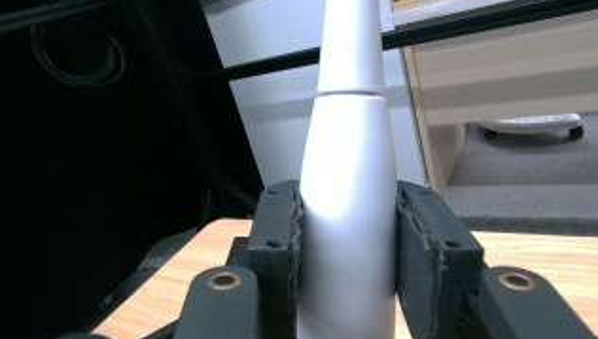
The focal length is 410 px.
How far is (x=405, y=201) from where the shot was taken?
0.098 m

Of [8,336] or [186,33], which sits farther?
[186,33]

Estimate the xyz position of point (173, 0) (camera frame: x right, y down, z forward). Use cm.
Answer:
(-38.7, -51.8, 129.9)

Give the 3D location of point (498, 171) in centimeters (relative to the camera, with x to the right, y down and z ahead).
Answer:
(77.0, 0.8, 156.1)

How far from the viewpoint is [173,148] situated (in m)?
1.488

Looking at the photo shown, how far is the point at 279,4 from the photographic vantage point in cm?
133.0

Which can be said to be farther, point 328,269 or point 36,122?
point 36,122

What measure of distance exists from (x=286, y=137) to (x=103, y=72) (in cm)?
66.9

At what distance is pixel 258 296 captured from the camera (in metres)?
0.069

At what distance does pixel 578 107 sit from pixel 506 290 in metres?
1.337

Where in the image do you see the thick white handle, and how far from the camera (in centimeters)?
(347,247), 9.1 centimeters

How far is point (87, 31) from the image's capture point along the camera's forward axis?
124.5 centimetres

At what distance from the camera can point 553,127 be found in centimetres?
161.4

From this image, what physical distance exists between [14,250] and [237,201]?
706 mm

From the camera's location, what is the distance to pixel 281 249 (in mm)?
74

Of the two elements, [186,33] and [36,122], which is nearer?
[36,122]

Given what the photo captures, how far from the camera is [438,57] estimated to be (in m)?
1.270

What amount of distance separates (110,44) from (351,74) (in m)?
1.374
